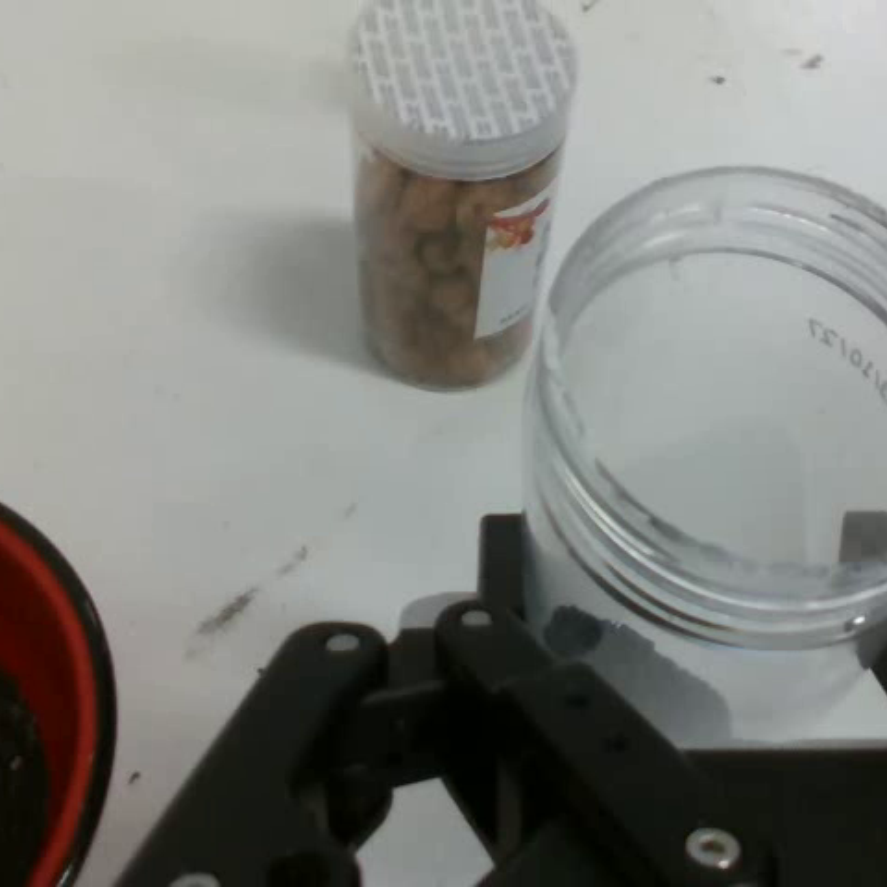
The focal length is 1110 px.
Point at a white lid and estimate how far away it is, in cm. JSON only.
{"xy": [462, 84], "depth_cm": 30.6}
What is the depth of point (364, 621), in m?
0.350
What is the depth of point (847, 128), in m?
0.489
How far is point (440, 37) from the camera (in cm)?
31.4
